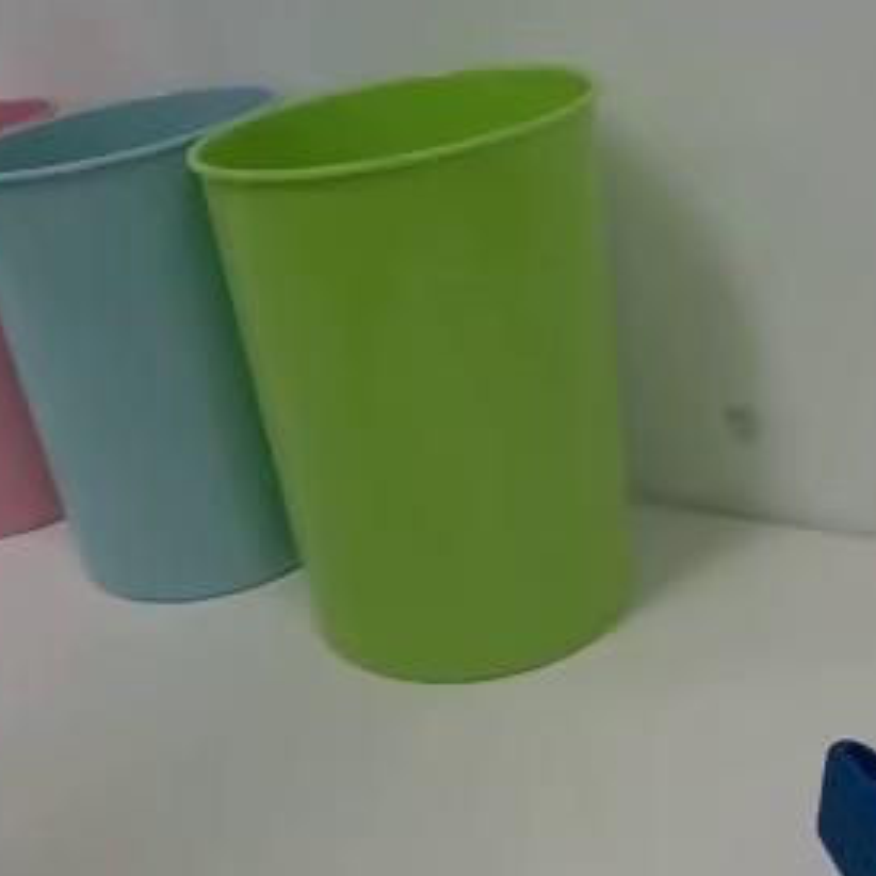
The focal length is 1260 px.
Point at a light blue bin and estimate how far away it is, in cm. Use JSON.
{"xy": [103, 270], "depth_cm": 55.0}
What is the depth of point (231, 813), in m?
0.477
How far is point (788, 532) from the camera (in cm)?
58.4
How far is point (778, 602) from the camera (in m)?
0.535
